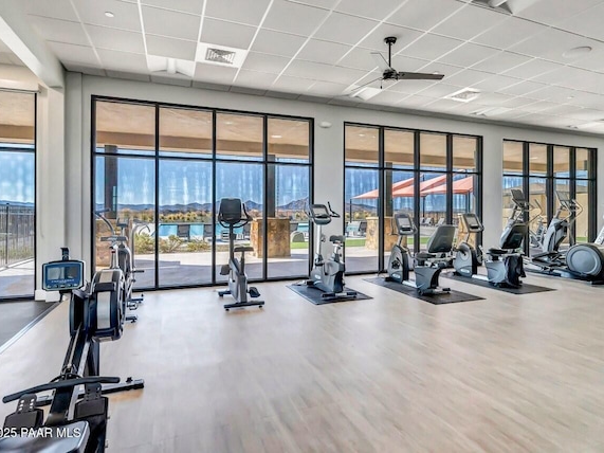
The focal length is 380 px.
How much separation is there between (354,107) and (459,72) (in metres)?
2.50

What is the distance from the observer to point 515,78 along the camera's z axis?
634 cm

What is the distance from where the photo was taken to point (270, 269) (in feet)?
27.0

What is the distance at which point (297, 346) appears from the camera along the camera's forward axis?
12.7 feet

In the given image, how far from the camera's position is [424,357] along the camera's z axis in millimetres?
3512

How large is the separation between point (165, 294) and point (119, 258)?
1.41 metres

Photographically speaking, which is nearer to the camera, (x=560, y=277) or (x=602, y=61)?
(x=602, y=61)

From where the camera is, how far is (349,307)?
546 cm

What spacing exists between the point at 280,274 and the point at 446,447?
19.9 feet

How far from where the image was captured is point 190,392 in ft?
9.61

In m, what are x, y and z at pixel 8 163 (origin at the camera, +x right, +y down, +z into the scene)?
(-4.67, -1.00, 6.19)

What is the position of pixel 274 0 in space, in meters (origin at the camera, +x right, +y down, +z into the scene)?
(-0.29, -2.45, 4.10)

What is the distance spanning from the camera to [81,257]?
6345 millimetres

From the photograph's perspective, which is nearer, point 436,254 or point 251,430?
point 251,430

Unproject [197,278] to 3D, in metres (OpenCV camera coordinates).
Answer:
(-2.03, 1.02, 7.41)

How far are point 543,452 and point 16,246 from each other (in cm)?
780

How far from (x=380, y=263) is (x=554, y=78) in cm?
481

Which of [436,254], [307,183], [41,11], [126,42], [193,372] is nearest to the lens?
[193,372]

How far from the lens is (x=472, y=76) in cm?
627

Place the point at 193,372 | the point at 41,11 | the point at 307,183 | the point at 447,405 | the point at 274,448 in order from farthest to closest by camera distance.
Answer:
the point at 307,183 > the point at 41,11 > the point at 193,372 > the point at 447,405 > the point at 274,448

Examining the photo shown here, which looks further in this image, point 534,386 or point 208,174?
point 208,174

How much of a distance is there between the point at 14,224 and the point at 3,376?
408 cm

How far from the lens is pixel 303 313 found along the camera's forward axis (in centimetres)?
515
